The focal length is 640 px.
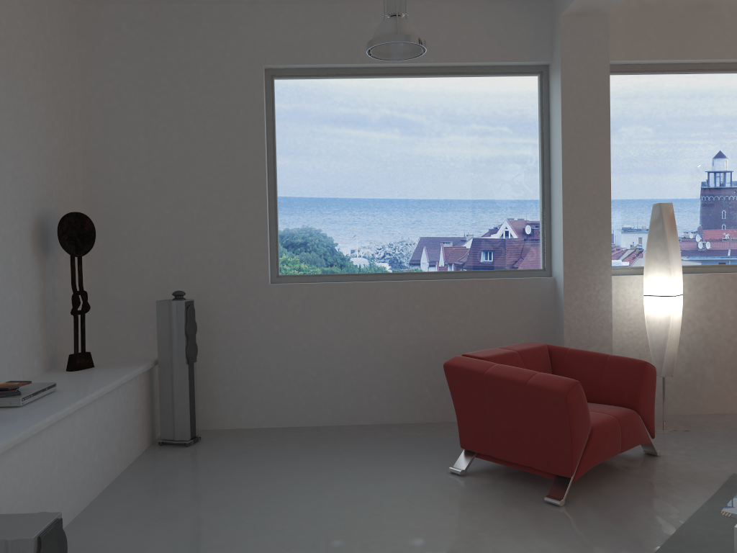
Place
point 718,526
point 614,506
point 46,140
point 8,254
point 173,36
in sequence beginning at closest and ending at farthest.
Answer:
point 718,526, point 614,506, point 8,254, point 46,140, point 173,36

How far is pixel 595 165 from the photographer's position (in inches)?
203

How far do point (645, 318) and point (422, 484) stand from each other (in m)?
2.38

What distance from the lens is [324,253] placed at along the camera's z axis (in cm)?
544

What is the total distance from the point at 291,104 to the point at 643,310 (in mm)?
3452

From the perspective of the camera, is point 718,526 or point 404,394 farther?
point 404,394

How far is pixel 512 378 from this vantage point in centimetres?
384

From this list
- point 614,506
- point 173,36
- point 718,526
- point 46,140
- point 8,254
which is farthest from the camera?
point 173,36

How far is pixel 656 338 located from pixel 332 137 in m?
3.10

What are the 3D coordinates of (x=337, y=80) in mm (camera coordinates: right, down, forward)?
(-264, -1656, 5390)

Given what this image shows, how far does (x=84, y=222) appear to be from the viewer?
15.2ft

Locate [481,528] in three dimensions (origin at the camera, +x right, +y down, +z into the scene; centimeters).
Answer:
(58, 130, 329)

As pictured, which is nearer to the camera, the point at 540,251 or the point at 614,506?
the point at 614,506

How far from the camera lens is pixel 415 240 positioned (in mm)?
5457

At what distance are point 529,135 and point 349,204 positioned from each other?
1650mm

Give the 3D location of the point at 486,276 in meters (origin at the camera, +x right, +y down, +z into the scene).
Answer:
(1.01, 0.00, 5.46)

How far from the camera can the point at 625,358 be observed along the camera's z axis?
14.2 feet

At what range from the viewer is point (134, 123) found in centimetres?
522

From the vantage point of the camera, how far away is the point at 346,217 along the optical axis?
214 inches

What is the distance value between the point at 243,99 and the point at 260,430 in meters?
2.72

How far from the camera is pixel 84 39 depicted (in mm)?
5184

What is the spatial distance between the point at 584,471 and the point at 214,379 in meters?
3.02

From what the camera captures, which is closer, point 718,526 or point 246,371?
point 718,526
